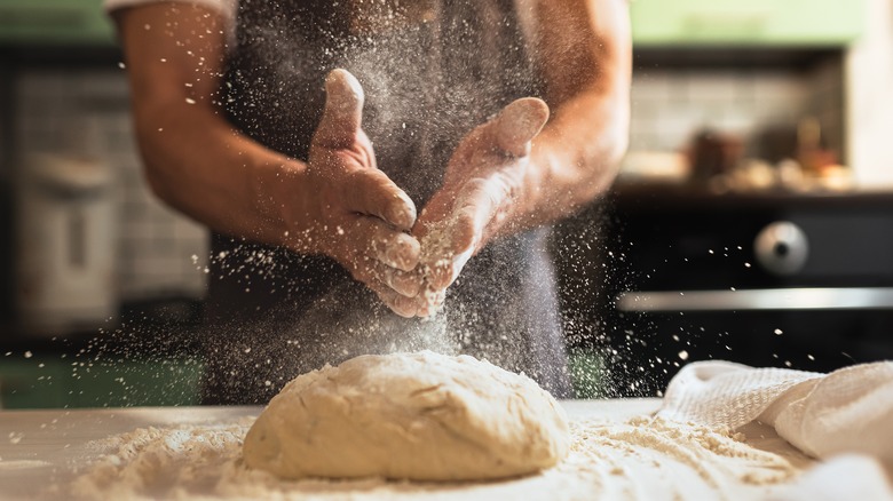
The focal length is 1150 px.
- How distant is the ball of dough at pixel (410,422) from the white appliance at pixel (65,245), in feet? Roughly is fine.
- 4 ft
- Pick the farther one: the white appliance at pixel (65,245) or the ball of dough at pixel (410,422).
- the white appliance
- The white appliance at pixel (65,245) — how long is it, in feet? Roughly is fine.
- 1 ft
